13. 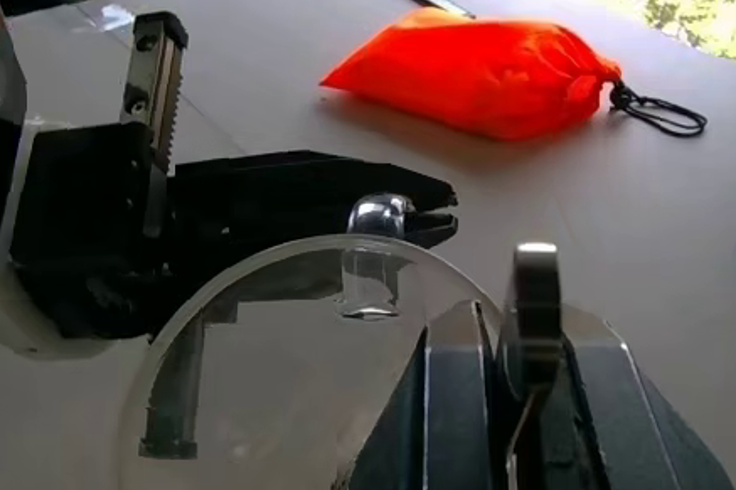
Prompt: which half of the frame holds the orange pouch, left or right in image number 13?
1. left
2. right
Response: 2. right

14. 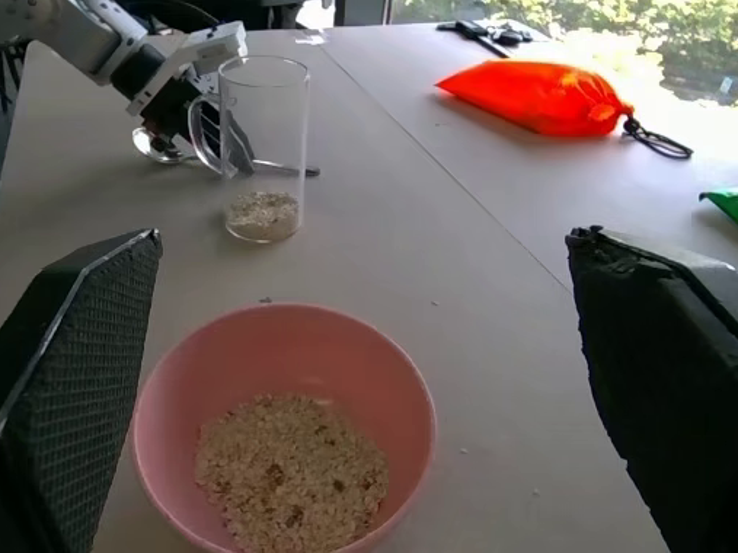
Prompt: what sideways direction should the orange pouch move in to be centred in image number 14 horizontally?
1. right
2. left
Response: 2. left

